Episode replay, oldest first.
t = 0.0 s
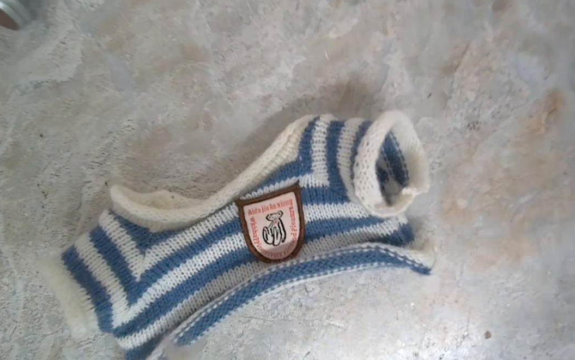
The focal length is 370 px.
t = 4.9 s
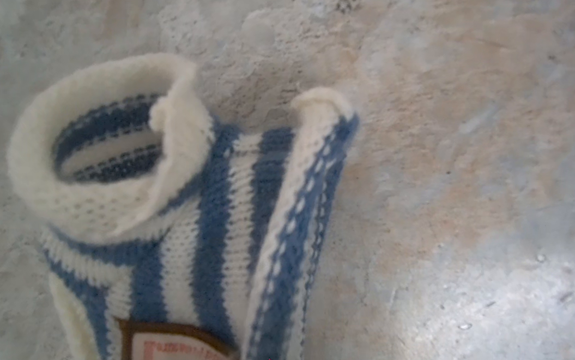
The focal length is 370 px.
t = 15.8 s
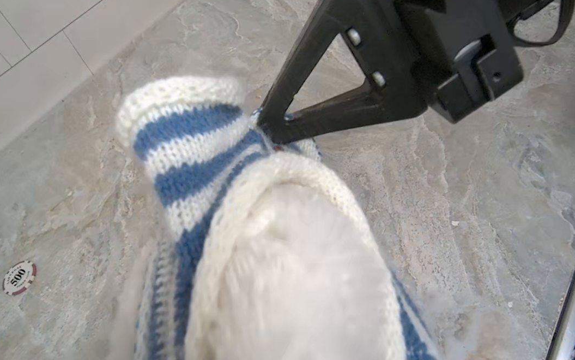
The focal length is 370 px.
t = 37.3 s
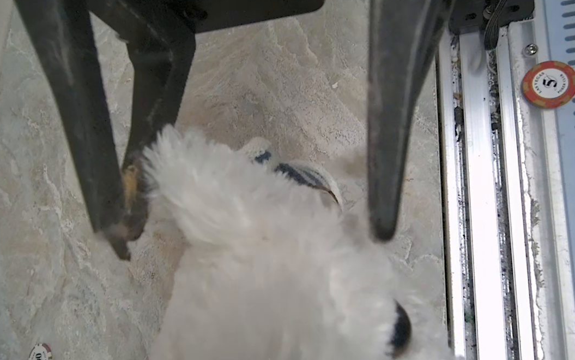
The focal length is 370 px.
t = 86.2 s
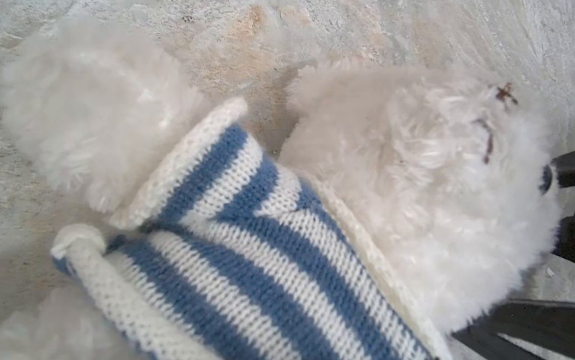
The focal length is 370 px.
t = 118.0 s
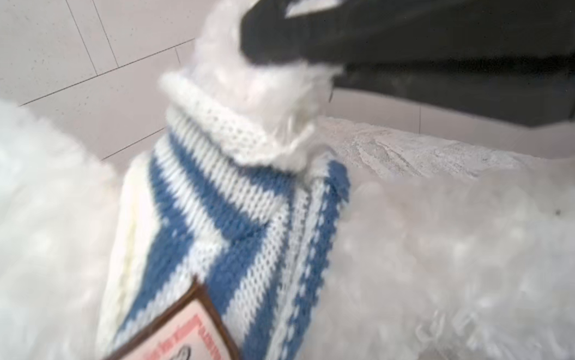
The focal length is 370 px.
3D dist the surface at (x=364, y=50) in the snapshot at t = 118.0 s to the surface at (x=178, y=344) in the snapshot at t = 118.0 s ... 3.0 inches
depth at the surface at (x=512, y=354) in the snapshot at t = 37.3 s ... 12.0 inches
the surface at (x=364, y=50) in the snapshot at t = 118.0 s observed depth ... 3.3 inches
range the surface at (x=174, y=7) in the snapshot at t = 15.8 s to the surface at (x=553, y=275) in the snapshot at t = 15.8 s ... 28.9 inches
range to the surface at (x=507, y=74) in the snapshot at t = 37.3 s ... 13.8 inches
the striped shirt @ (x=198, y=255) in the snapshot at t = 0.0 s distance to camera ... 7.3 inches
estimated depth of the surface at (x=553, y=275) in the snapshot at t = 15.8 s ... 13.4 inches
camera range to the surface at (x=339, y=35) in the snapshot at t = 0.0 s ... 7.9 inches
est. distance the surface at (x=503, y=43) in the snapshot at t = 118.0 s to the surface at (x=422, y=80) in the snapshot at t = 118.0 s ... 0.8 inches
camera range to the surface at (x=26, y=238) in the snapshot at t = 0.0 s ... 7.6 inches
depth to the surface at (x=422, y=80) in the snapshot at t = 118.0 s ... 3.4 inches
